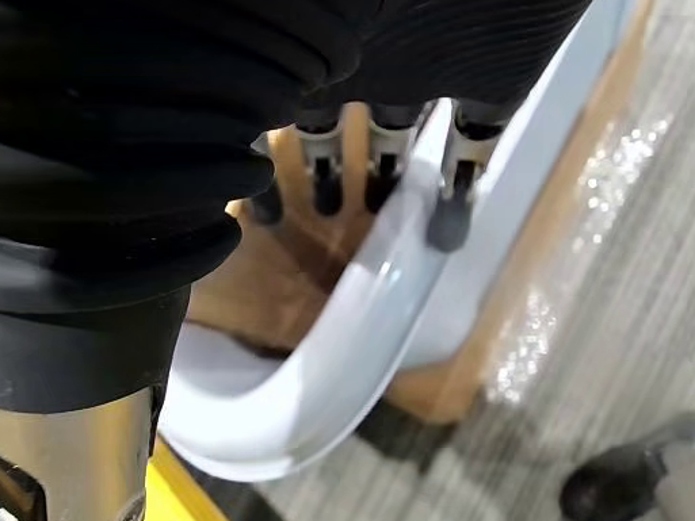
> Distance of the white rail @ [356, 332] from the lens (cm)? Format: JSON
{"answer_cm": 14.3}
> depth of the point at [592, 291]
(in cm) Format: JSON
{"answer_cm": 51.6}
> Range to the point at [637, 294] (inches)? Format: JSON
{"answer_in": 19.6}
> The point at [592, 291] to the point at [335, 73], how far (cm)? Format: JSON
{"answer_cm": 54.4}
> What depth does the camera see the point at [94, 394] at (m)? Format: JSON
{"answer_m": 0.060}
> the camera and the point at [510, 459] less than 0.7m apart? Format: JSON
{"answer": true}
